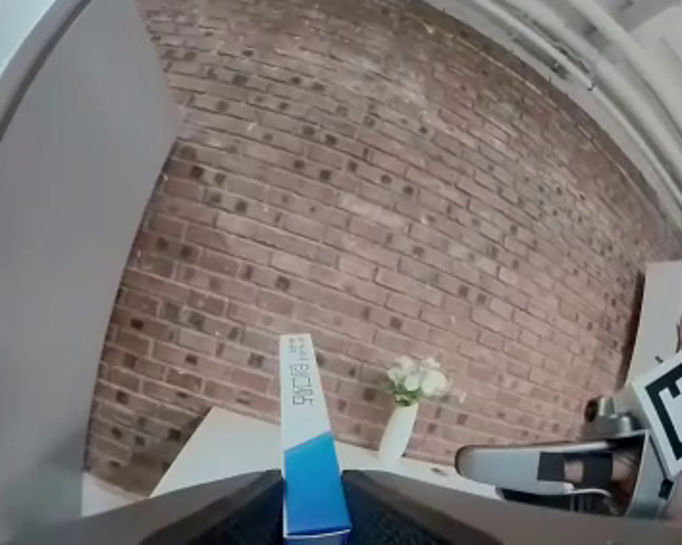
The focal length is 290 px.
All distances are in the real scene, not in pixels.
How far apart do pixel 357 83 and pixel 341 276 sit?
2.237ft

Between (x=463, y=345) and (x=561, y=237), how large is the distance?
68.3 cm

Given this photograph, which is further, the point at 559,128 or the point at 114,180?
the point at 559,128

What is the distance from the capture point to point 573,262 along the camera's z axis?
1.12 m

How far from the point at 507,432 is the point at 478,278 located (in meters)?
0.62

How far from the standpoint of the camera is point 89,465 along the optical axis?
613 mm

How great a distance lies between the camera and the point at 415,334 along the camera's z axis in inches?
35.69

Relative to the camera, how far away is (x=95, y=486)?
1.909 feet

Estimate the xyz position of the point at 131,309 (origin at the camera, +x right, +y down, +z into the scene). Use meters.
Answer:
(-0.602, 0.085, 0.723)

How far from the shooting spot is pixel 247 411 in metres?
0.76

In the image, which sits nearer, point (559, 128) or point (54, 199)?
point (54, 199)

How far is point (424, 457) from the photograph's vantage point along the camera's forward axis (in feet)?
2.85

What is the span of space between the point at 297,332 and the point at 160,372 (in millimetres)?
424

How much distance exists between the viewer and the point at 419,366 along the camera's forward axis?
0.77 m

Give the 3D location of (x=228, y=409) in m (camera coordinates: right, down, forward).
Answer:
(-0.329, 0.393, 0.748)

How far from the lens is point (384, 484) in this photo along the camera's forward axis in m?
0.08

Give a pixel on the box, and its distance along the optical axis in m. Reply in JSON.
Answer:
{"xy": [311, 490], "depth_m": 0.088}
